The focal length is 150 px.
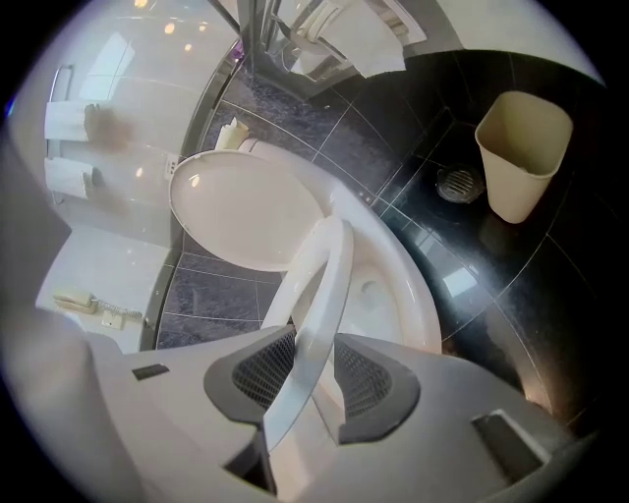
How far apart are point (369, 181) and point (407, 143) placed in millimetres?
284

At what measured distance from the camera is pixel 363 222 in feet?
1.044

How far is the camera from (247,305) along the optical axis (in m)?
0.654

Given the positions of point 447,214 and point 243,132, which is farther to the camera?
point 447,214

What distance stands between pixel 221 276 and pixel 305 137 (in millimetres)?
726

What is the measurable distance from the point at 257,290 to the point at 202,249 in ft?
1.188

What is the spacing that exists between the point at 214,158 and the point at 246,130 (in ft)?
0.545

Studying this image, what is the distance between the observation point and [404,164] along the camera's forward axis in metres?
0.624

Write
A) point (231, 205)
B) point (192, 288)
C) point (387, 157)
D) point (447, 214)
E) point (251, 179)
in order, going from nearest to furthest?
point (251, 179)
point (231, 205)
point (447, 214)
point (192, 288)
point (387, 157)

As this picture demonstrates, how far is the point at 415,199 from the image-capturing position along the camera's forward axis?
0.575 m

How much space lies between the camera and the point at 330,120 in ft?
1.434

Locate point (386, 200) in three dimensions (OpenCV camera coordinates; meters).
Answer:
(0.368, -0.289, 0.693)

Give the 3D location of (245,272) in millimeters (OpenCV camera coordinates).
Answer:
(-389, 87, 779)

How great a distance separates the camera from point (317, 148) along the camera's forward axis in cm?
50.5

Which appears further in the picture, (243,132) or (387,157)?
(387,157)

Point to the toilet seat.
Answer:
(322,275)

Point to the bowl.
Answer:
[389,295]

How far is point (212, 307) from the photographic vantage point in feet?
1.774

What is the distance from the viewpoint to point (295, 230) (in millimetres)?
435
